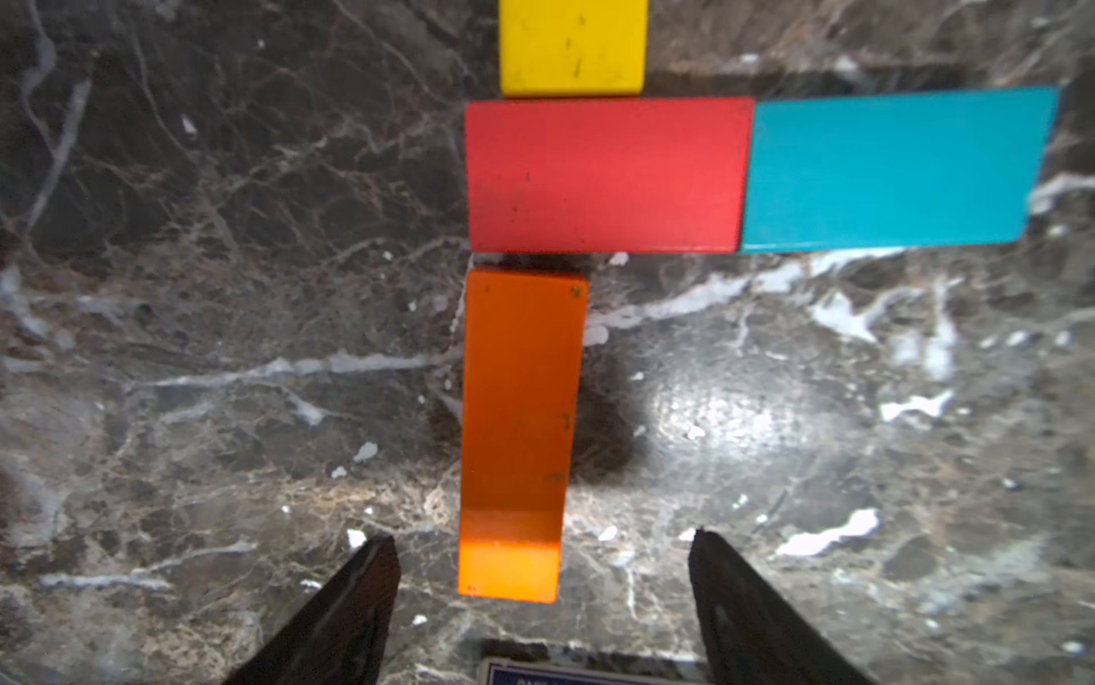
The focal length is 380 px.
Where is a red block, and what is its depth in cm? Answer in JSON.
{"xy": [604, 174], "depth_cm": 8.3}
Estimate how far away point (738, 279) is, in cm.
10.2
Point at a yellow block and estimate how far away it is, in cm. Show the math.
Location: (572, 48)
Edges: (499, 49), (645, 49)
Size in pixels = 645 − 499 = 146 px
Real size ≈ 2.9 cm
Distance = focal length × real size ÷ size in pixels = 380 × 2.9 ÷ 146 = 7.5 cm
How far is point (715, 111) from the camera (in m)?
0.079
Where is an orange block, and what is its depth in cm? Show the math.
Location: (516, 414)
Edges: (498, 598), (528, 273)
Size in pixels = √((528 − 498)² + (598 − 273)²) = 326 px
Real size ≈ 8.9 cm
Distance = focal length × real size ÷ size in pixels = 380 × 8.9 ÷ 326 = 10.4 cm
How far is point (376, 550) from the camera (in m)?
0.086
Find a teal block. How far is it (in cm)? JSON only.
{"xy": [895, 169], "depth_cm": 8.0}
